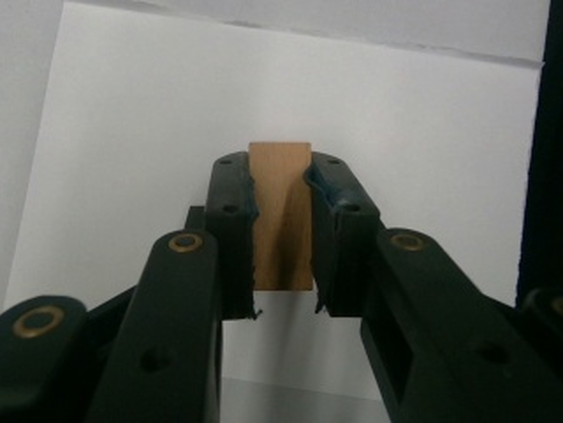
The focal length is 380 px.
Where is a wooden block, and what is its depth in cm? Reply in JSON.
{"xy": [278, 159], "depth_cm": 10.1}
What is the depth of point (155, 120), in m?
0.115
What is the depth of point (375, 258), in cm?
7.8
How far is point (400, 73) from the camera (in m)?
0.116
